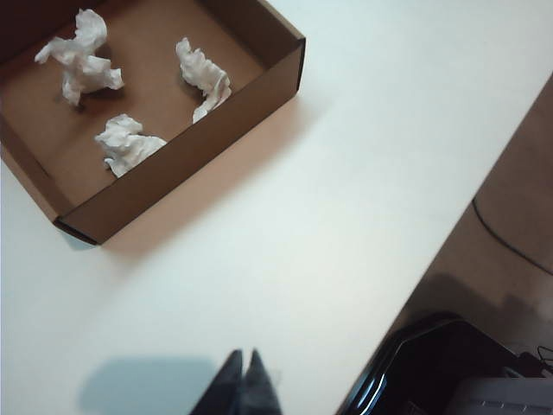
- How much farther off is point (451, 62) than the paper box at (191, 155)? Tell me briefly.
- Just about 6.8 cm.
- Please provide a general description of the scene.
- A white tabletop holds an open brown cardboard box containing three crumpled pieces of white paper or tissue. The dark tips of a gripper are visible at the bottom of the view. Beyond the edge of the table, a black object and a dark cable can be seen against a brownish floor.
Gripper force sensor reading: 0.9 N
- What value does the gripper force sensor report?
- The gripper force sensor reports 0.9 N.
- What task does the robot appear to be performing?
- Collecting crumpled tissues in a box.
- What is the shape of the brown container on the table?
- The brown container is rectangular.
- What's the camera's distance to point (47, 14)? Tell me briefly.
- About 32.4 cm from the camera.
